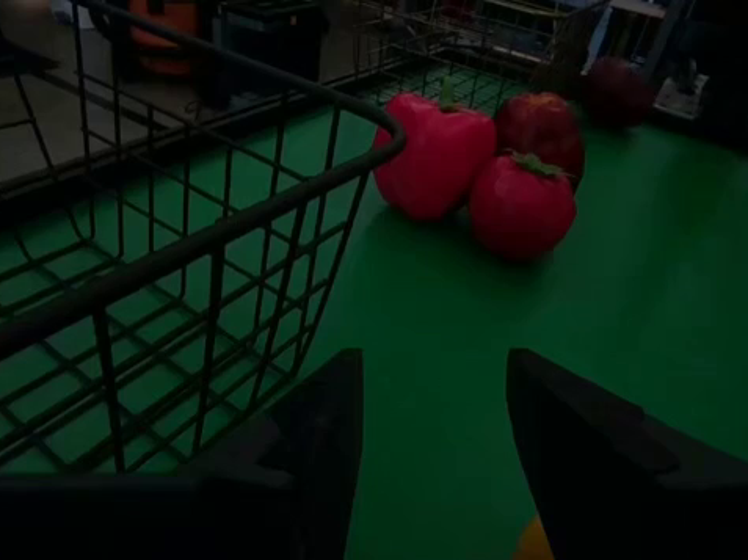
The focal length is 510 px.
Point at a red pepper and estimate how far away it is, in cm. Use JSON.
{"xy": [427, 179], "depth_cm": 32.2}
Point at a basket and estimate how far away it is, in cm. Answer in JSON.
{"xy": [110, 284], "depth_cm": 8.4}
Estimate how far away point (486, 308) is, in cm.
29.4
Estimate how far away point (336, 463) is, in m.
0.078
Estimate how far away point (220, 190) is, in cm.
35.3
